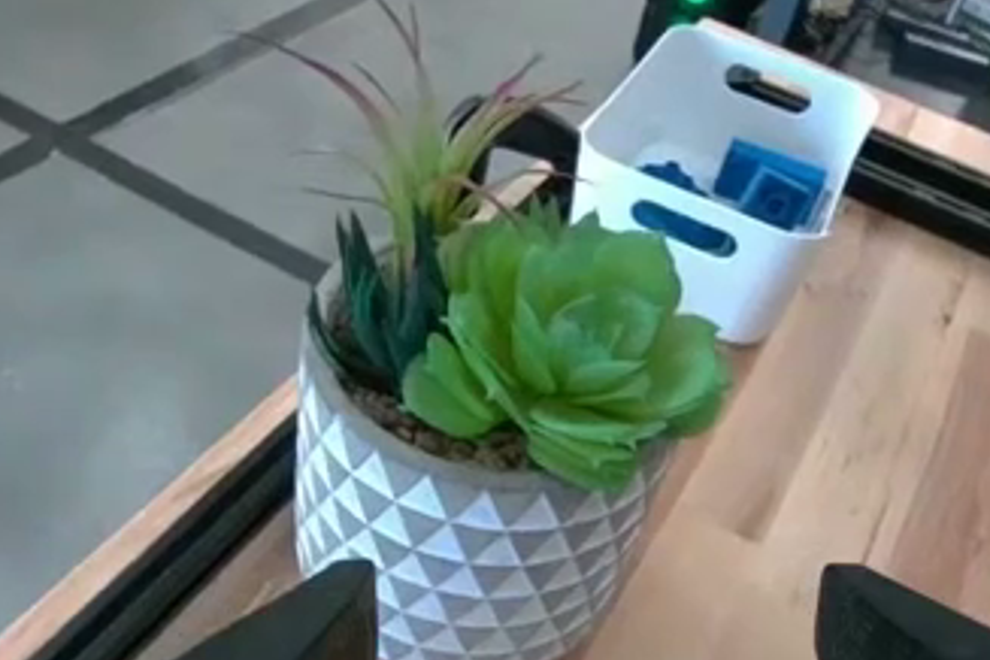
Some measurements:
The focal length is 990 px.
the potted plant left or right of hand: left
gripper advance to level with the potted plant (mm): 171
